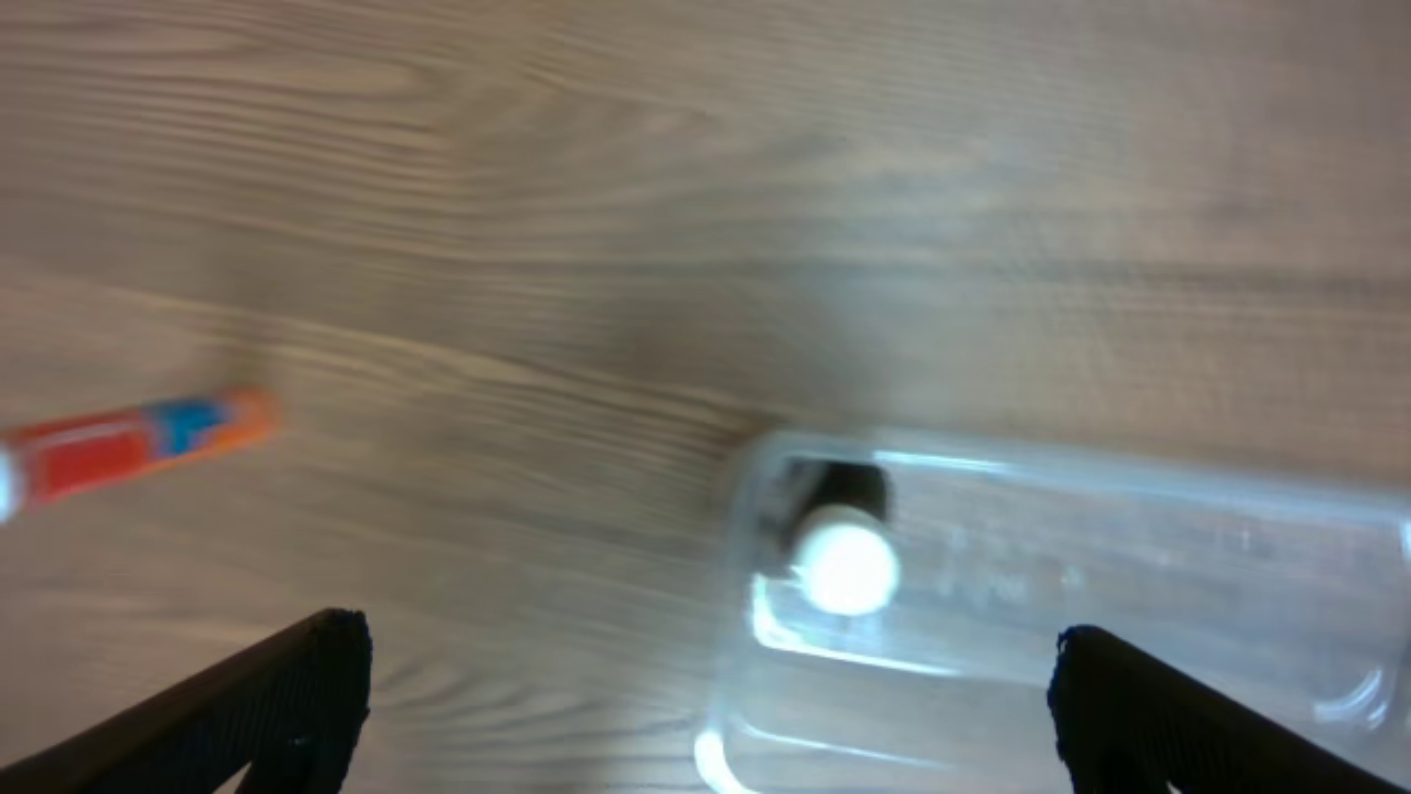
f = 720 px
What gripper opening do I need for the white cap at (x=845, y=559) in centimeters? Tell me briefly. Just about 3.4 cm.
